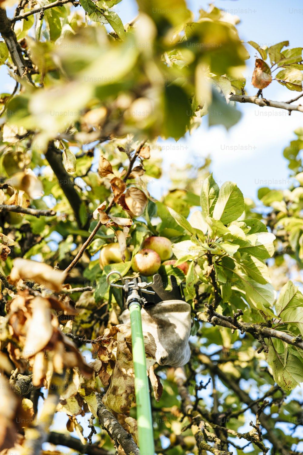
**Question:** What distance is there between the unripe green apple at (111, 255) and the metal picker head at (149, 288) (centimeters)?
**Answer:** 14.0cm.

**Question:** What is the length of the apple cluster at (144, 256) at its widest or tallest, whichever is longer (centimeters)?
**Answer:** 18.1cm.

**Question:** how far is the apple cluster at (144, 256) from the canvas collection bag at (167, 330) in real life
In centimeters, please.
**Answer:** 15.8cm.

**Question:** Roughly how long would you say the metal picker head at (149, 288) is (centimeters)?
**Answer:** 14.4cm.

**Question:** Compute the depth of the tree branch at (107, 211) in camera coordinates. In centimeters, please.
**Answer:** 81.0cm.

